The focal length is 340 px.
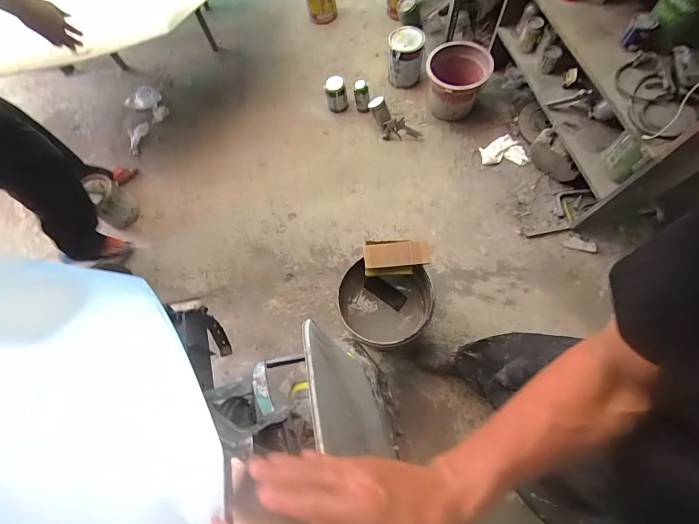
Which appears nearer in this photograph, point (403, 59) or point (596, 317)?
point (596, 317)

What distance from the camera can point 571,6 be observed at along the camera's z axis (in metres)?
1.118

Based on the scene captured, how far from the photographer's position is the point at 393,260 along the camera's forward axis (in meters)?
1.126

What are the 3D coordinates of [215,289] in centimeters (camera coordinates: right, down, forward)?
(-61.3, 12.5, 155.5)

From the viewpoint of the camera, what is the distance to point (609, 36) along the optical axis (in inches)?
41.57

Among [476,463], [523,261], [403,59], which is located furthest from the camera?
[403,59]

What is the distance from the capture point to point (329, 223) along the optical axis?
5.236 feet

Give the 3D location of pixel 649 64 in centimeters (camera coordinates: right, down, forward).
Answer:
(89.0, -58.9, 101.4)

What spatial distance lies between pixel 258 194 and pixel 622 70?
4.866 ft

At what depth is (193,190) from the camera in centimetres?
171.0

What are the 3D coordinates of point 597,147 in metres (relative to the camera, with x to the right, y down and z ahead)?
(0.901, -0.419, 1.243)

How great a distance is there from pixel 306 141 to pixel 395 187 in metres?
0.558

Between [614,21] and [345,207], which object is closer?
[614,21]

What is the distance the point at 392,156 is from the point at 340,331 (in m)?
0.903

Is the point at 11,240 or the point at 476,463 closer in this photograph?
the point at 476,463

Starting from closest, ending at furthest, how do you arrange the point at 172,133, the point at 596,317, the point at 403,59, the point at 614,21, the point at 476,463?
the point at 476,463
the point at 614,21
the point at 596,317
the point at 403,59
the point at 172,133

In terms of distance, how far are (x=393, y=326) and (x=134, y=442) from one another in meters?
0.814

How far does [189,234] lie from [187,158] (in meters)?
0.430

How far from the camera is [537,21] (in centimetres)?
128.1

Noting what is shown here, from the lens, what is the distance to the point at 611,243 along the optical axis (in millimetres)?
1370

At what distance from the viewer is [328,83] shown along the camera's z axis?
1677mm

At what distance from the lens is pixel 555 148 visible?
1347mm

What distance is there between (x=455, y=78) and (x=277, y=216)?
1.031 m
